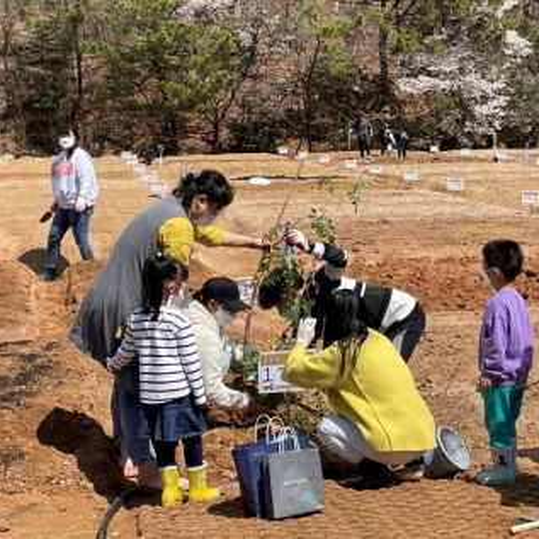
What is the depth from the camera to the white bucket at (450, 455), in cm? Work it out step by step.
Edge pixels: (445, 425), (445, 477)
Actual span across the view ≈ 29.4 cm
Span in pixels = 477 − 425 = 52 px
Focal length ≈ 1050 px
Depth = focal length × actual span ÷ span in pixels = 1050 × 29.4 ÷ 52 = 593.7 cm
